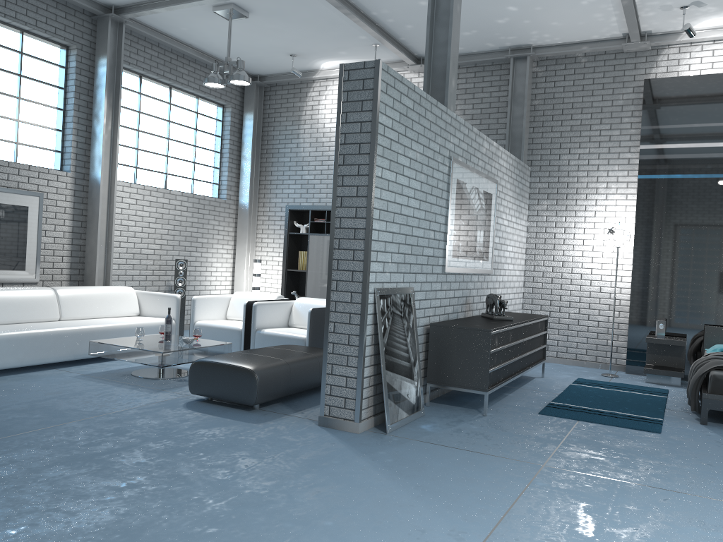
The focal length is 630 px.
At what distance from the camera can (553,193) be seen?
801 centimetres

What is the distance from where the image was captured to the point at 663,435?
4.63m

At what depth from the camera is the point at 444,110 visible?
17.3 ft

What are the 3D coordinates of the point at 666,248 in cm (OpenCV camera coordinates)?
(354, -27, 727)

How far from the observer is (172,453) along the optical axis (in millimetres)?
3564

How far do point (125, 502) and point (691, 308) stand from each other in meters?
6.50

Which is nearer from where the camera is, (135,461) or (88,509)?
(88,509)

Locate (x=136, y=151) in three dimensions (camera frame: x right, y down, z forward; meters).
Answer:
(-3.04, -1.62, 8.45)

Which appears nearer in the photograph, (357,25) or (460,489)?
(460,489)

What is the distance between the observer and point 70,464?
10.8ft

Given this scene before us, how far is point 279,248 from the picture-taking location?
9.97 meters

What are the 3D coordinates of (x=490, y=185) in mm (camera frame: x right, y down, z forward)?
(1343, -894, 6527)

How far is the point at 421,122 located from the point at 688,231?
4076 millimetres

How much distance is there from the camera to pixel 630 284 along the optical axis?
7.58 m

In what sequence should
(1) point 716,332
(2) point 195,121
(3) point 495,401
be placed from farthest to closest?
(2) point 195,121
(1) point 716,332
(3) point 495,401

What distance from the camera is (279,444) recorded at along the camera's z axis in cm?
385

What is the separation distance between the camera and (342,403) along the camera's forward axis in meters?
4.26

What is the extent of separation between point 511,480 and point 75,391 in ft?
11.3

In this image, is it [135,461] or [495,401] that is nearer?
[135,461]

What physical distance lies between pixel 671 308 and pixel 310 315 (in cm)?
421

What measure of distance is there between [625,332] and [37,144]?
23.9 ft

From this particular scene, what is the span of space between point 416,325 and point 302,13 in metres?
4.34

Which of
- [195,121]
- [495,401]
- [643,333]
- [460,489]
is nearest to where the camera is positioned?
[460,489]
